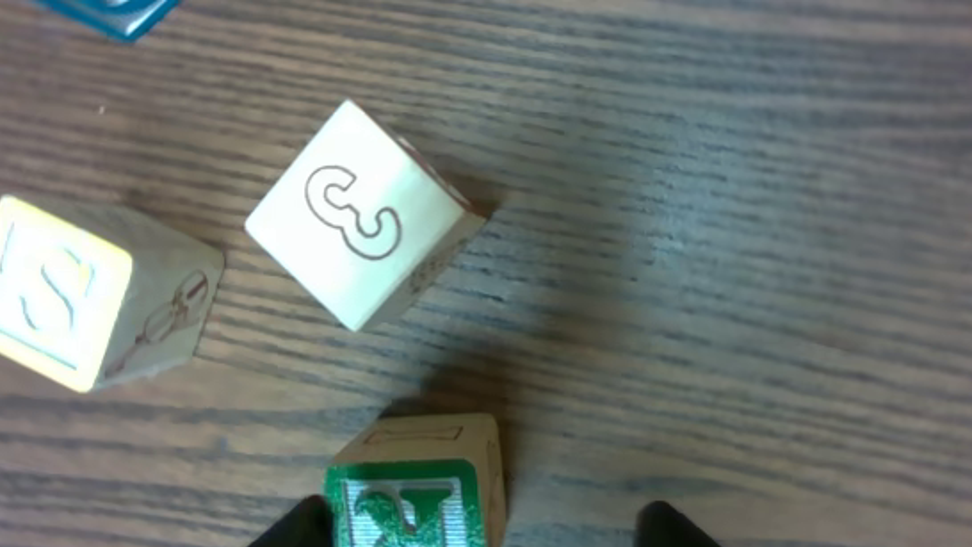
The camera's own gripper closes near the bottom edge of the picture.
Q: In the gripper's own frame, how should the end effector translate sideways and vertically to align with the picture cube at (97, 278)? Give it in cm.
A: Left: 7.7 cm and up: 3.3 cm.
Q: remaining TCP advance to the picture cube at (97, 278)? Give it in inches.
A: Roughly 1.2 in.
